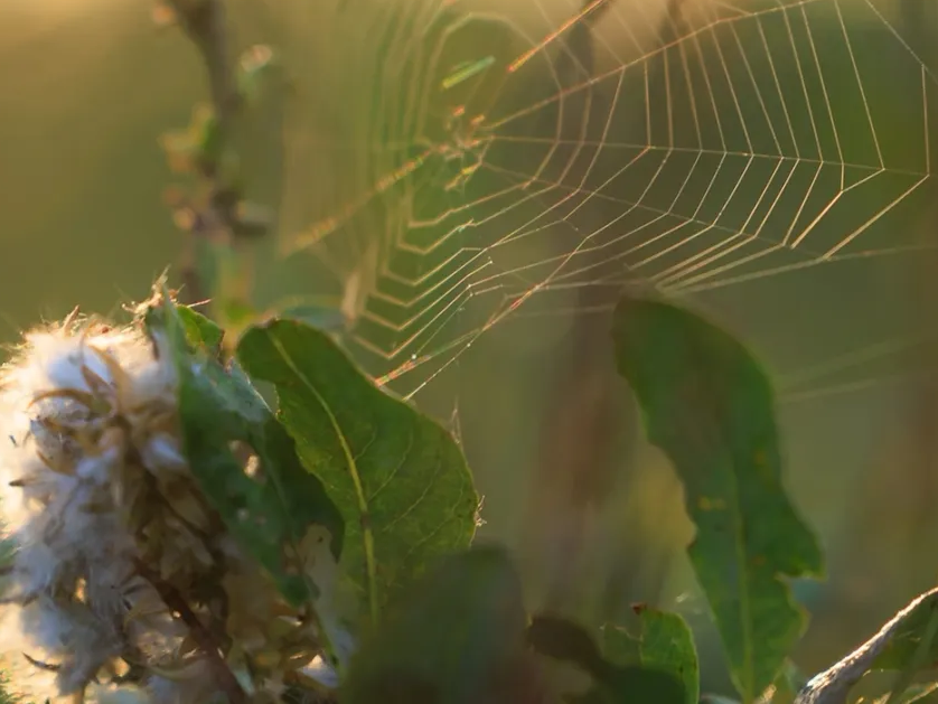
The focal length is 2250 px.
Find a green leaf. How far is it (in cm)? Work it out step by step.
Position in the image: (722, 477)
Endpoints: (666, 304), (778, 670)
Apparent size = √((778 − 666)² + (670 − 304)²) = 383 px
Real size ≈ 6.0 cm
Distance = focal length × real size ÷ apparent size = 2250 × 6.0 ÷ 383 = 35.2 cm
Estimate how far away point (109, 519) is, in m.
0.320
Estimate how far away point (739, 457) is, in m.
0.354
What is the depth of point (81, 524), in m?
0.319
